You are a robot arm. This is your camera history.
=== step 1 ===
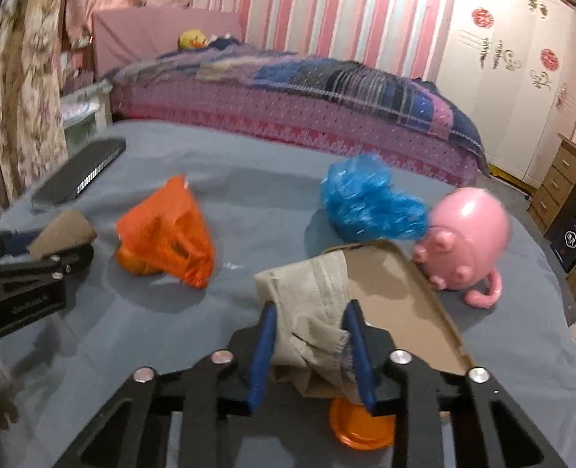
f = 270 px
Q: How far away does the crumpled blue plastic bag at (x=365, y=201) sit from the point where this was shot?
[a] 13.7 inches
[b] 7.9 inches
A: b
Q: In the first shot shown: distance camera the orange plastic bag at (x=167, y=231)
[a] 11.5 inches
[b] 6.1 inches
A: b
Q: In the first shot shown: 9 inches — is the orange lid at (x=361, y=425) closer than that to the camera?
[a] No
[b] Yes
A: b
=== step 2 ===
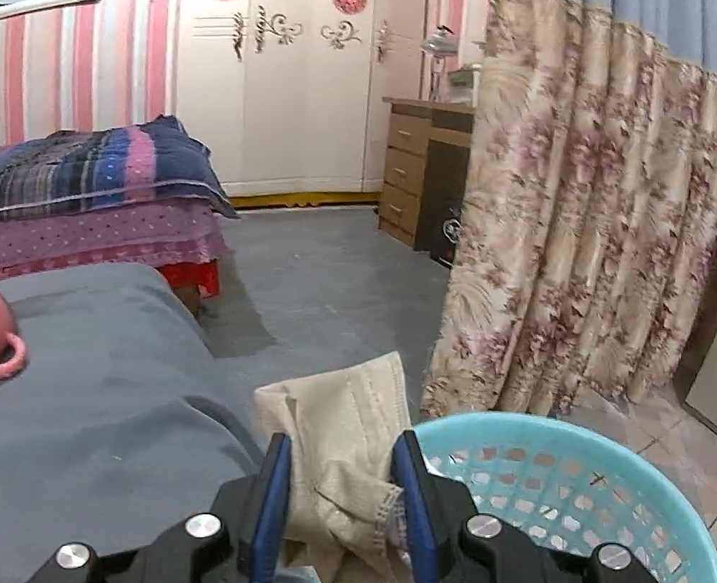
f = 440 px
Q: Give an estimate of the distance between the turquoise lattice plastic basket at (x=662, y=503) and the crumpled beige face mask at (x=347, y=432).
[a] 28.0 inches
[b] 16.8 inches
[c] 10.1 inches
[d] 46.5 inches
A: c
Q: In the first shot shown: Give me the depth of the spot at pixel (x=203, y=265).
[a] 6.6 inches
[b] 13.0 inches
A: a
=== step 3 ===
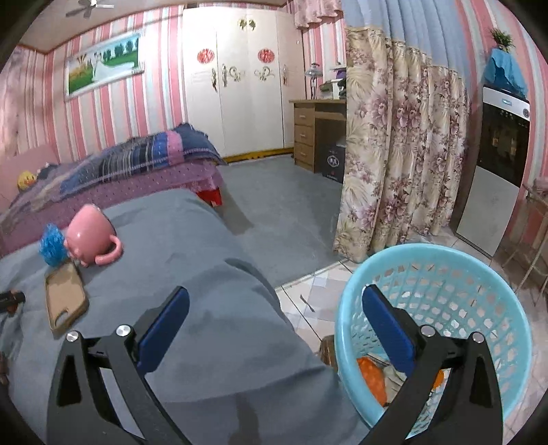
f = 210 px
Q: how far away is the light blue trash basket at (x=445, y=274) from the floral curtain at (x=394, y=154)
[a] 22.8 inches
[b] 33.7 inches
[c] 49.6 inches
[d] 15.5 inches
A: a
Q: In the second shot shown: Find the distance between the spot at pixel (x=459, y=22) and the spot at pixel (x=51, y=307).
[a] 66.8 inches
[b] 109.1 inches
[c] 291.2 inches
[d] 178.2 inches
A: b
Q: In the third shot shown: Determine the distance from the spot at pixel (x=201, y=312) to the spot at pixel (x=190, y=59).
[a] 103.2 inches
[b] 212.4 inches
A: a
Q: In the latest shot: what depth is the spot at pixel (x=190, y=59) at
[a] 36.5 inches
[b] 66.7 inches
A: b
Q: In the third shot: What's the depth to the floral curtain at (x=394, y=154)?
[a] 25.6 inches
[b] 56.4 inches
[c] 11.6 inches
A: a
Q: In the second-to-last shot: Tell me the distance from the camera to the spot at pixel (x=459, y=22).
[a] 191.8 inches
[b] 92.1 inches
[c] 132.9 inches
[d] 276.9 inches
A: b
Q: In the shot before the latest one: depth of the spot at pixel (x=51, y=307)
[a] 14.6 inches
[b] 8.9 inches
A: a
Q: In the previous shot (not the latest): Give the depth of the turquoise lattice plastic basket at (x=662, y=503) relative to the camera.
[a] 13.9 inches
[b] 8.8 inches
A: b
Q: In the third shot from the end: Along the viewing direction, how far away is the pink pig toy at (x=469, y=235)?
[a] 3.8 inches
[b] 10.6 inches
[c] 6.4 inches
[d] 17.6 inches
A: c
